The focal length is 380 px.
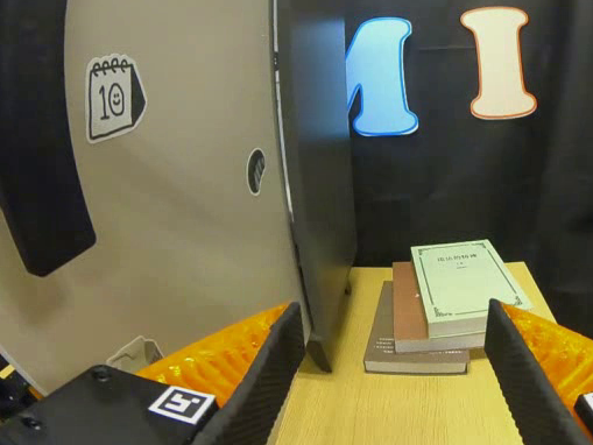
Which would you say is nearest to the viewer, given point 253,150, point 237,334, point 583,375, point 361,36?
point 583,375

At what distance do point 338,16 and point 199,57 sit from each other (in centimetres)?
38.3

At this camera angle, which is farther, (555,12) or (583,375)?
(555,12)

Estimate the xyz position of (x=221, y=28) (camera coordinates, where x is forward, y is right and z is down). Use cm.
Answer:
(23.9, -6.5, -15.7)

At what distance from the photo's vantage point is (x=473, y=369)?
0.463 meters

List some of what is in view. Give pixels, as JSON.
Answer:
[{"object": "long dark handle", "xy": [29, 78]}]

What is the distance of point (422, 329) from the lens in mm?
510

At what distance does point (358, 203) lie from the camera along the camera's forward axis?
815 millimetres

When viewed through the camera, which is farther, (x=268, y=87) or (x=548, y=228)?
(x=548, y=228)

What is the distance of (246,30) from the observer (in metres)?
0.273

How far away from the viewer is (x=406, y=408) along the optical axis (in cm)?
42.5

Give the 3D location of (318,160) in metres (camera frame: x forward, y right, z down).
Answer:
(0.443, 0.026, -0.085)

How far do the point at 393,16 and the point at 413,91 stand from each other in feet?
0.634

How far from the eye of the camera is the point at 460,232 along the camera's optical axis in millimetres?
800

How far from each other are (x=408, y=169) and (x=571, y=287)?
573mm

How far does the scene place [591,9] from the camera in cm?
49.0

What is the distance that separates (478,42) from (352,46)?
0.906 ft

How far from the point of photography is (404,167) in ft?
2.510
